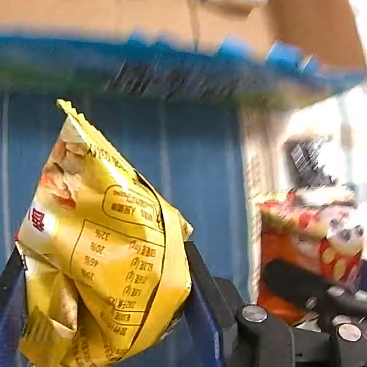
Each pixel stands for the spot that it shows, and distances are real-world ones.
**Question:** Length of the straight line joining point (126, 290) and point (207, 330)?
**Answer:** That's roughly 0.026 metres.

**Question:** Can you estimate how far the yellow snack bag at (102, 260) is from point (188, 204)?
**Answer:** Somewhere around 0.211 metres.

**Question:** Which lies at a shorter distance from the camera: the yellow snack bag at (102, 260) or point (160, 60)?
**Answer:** It's the yellow snack bag at (102, 260).

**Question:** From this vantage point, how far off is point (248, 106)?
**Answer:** Somewhere near 0.331 metres.

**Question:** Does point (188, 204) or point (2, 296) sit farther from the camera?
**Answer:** Point (188, 204) is further away.

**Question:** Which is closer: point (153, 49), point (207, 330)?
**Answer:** Point (207, 330) is nearer.

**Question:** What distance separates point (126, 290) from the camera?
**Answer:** The camera is 0.091 metres from point (126, 290).

